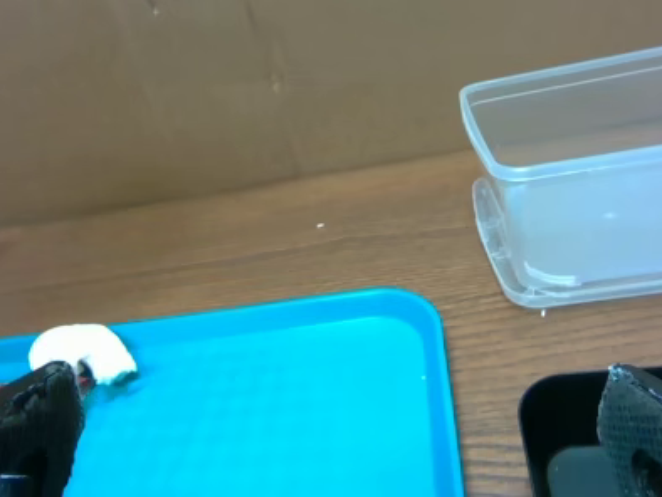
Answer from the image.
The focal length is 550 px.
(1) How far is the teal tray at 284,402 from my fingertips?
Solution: 267mm
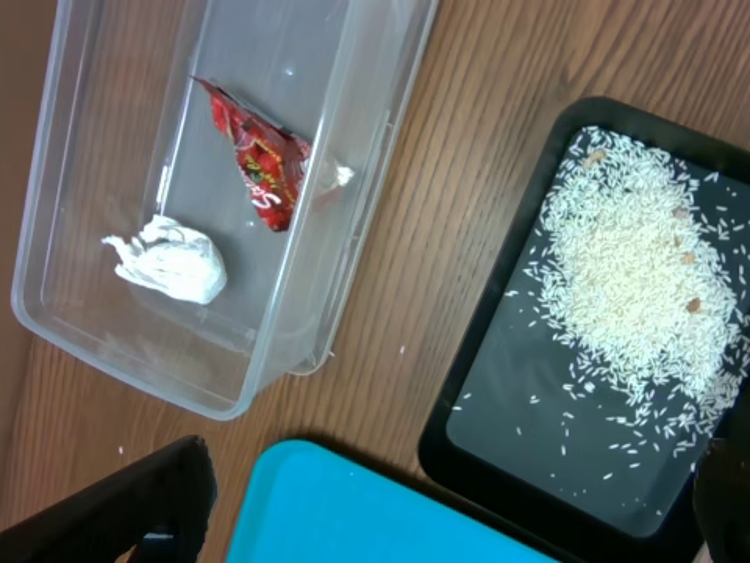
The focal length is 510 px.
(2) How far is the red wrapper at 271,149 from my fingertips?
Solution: 303mm
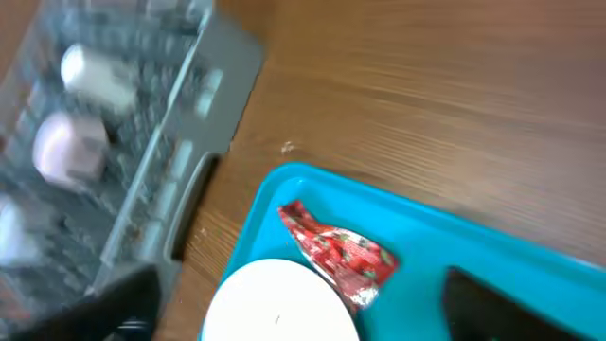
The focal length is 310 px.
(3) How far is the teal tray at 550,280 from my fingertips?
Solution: 247mm
